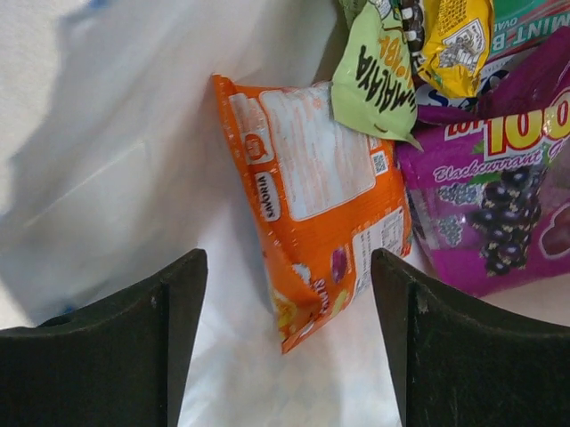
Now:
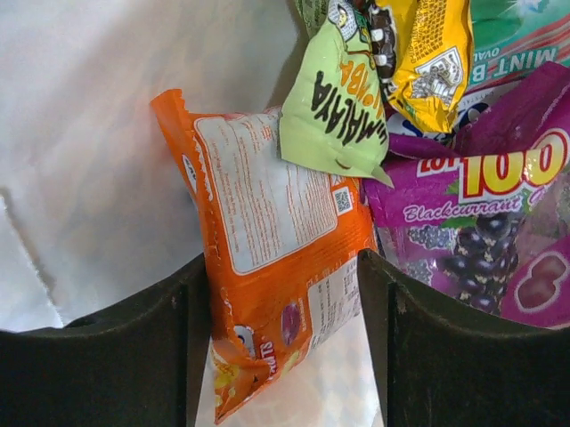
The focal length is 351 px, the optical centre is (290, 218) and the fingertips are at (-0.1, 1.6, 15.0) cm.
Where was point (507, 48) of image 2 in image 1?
[524, 17]
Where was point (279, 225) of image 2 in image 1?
[328, 181]
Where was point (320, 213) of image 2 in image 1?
[361, 172]
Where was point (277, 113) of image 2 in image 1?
[326, 85]
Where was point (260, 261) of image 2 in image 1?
[313, 210]
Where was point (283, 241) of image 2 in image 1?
[332, 194]
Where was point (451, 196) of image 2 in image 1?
[477, 155]
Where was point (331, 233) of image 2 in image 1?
[371, 191]
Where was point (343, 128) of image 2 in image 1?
[380, 96]
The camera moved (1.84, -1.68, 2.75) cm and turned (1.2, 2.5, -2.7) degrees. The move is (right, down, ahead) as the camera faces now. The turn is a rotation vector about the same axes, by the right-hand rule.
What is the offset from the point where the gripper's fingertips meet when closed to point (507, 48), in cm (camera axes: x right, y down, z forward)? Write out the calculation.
In image 1: (524, 17)
Lens distortion: small
With the camera's turn undone = (524, 17) rotated by (-1.2, -2.5, 2.7) degrees = (509, 42)
Parallax in y = 42 − 48 = -6 px, too small to triangulate
Estimated depth ≈ 19.1 cm
Right of the camera ≈ 12.0 cm
Down from the camera ≈ -9.4 cm
From the fingertips = (right, down, depth) − fingertips = (12.0, -9.4, 19.1) − (-0.1, 1.6, 15.0) = (12.1, -11.0, 4.1) cm
Between the fingers? no
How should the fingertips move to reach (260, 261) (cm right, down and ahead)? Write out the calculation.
In image 1: (313, 210)
Lens distortion: small
With the camera's turn undone = (313, 210) rotated by (-1.2, -2.5, 2.7) degrees = (298, 218)
Parallax in y = 218 − 261 = -43 px
Pixels from centre = 218 − 218 = 0 px
Depth = (focal length × move down − pixels from centre × move ahead) ÷ parallax = (351 × (-1.68) − 0 × 2.75) ÷ (-43) = (-589.68 − 0) ÷ (-43) = -589.68 ÷ (-43) = 13.7 cm
Right of the camera = (x − centre x) × depth ÷ focal length = (260 − 290) × 13.7 ÷ 351 = -1.2 cm
Down from the camera = (y − centre y) × depth ÷ focal length = (261 − 218) × 13.7 ÷ 351 = 1.7 cm
From the fingertips = (right, down, depth) − fingertips = (-1.2, 1.7, 13.7) − (-0.1, 1.6, 15.0) = (-1.1, 0.1, -1.3) cm
Between the fingers? yes
